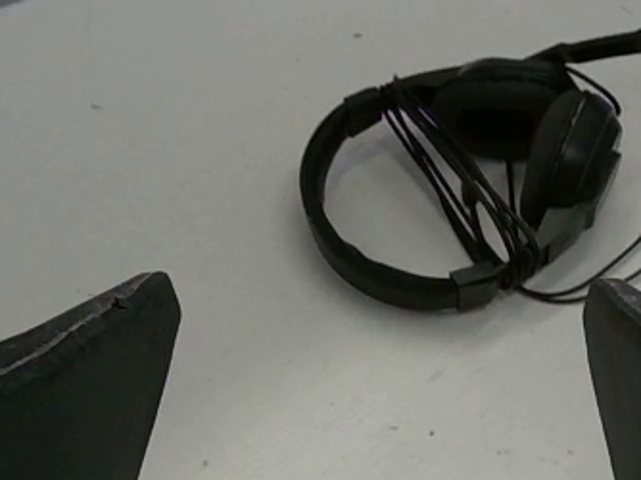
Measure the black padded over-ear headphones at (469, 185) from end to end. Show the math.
Real size ≈ 18.3 cm
Edge pixels: (310, 221), (617, 153)
Apparent size = sqrt((617 - 310)^2 + (221 - 153)^2) = 314 px
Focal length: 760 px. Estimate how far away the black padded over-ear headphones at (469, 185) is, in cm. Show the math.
Distance from the camera = focal length * real size / apparent size = 760 * 18.3 / 314 = 44.3 cm
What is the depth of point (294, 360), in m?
0.410
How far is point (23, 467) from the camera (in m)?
0.094
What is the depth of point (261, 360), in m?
0.410
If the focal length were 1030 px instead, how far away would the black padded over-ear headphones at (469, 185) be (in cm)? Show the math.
Distance from the camera = focal length * real size / apparent size = 1030 * 18.3 / 314 = 60.0 cm
